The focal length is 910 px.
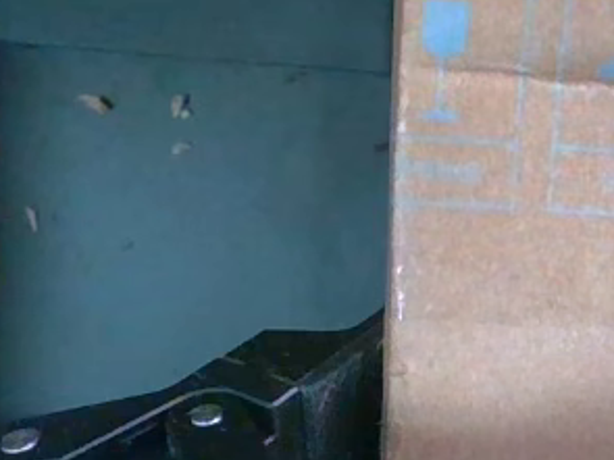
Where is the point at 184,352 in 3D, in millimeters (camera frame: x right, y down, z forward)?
(-54, 57, 438)

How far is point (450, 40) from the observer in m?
0.118

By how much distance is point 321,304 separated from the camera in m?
0.430

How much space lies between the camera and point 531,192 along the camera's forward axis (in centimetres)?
11.9

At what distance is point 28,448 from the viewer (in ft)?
0.360

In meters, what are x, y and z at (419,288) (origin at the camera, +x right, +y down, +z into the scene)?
(0.015, 0.008, 0.122)

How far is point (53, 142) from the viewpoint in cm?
43.0

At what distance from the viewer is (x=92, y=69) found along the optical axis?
16.60 inches

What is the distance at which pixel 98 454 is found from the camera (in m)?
0.110

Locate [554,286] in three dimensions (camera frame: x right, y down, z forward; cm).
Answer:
(3.3, 0.8, 11.9)

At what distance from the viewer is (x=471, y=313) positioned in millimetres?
121

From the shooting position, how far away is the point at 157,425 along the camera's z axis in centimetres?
11.6
